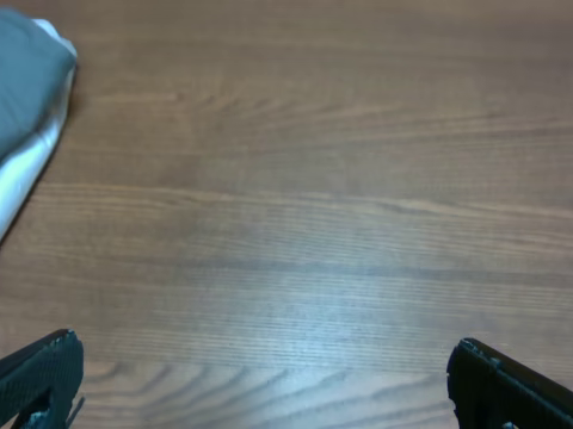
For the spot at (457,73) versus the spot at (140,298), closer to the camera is the spot at (140,298).
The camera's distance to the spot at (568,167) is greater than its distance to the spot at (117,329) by 4.6 in.
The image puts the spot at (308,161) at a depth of 15.7 in.
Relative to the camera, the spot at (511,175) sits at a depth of 16.3 in.
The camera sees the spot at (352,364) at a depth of 12.5 in.
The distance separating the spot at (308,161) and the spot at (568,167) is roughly 11.1 in.
